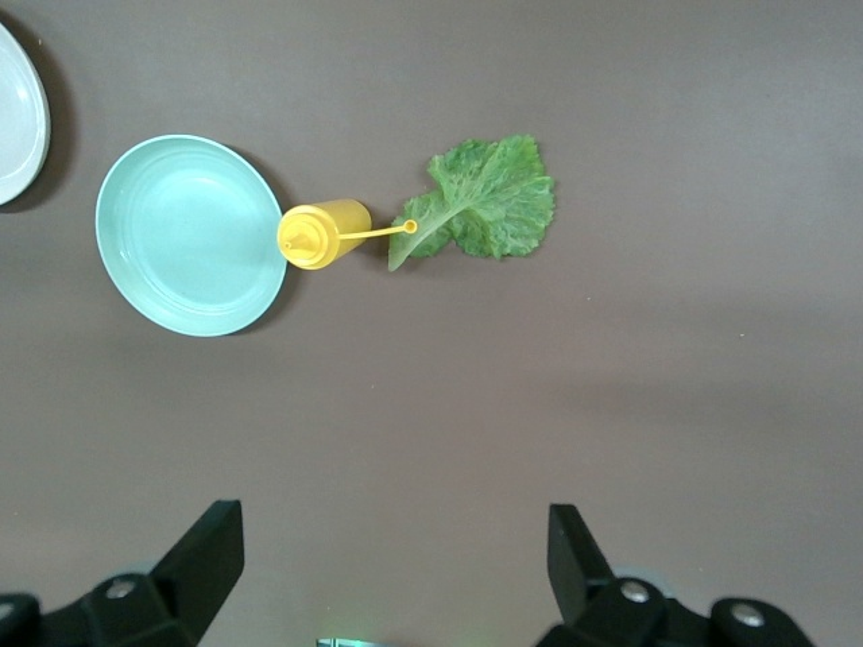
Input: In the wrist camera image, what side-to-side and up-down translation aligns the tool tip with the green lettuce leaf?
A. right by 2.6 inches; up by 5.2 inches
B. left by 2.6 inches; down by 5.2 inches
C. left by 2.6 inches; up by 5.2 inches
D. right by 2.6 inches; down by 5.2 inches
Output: A
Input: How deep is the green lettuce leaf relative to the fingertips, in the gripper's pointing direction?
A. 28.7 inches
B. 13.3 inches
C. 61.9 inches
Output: B
